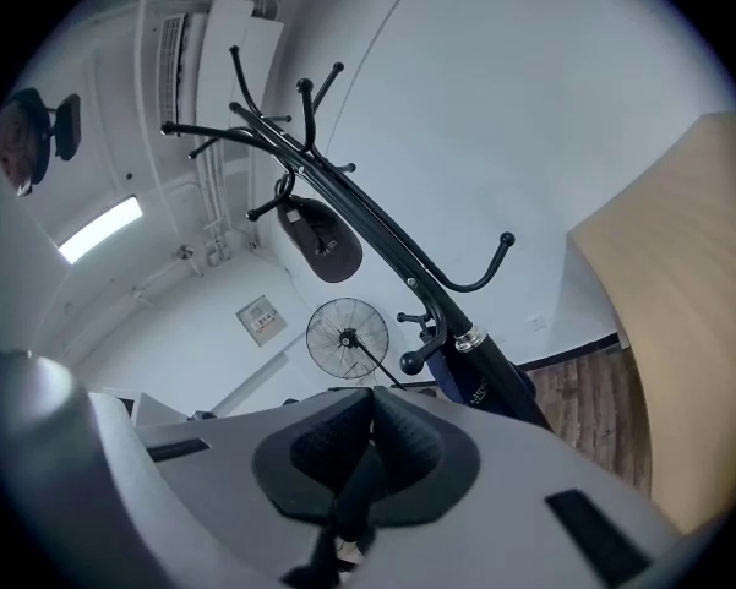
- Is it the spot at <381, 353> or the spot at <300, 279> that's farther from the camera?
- the spot at <300, 279>
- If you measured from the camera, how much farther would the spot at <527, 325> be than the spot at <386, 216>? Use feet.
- 2.3 feet
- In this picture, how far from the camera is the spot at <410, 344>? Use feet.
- 6.2 feet
